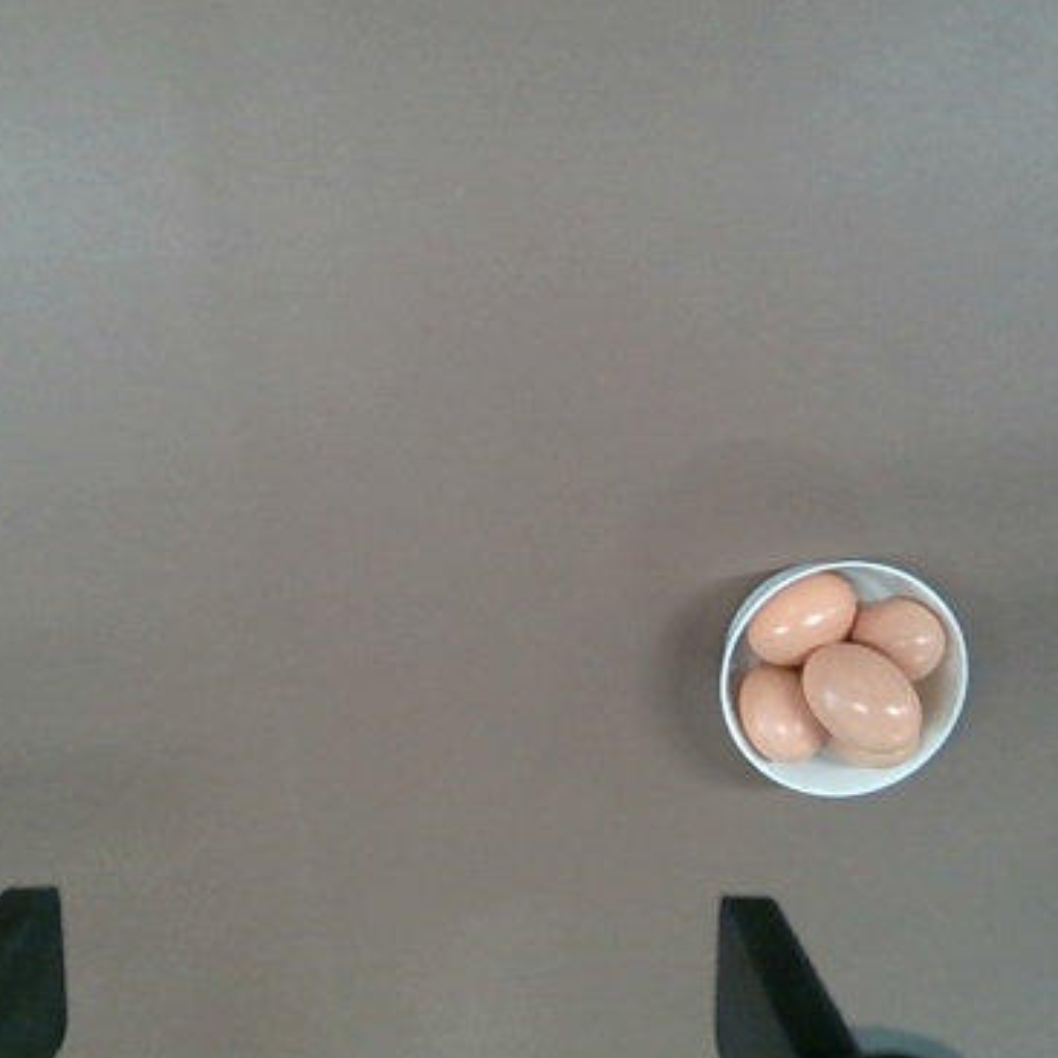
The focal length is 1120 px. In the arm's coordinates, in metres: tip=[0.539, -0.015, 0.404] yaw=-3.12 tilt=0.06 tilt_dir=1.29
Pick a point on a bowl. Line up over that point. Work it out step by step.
Bowl: at (732, 698)
Spot straight below the gripper: (457, 491)
Error right in the picture ≈ 0.137 m
Error up in the picture ≈ -0.103 m
Picture right, in the arm's axes = (cos(yaw), sin(yaw)) = (cos(-3.12), sin(-3.12)) = (-1.000, -0.022)
Picture up, in the arm's axes = (-sin(yaw), cos(yaw)) = (0.022, -1.000)
Move = error right * picture right + error up * picture up = 0.137 * (-1.000, -0.022) + (-0.103) * (0.022, -1.000) = (-0.139, 0.100) m
Goal = tip + move = (0.539, -0.015) + (-0.139, 0.100) = (0.400, 0.085) m
Length of the move = sqrt((-0.139)^2 + 0.100^2) = 0.171 m
Lined up already (within 0.02 m)? 0.171 >= 0.02, so no
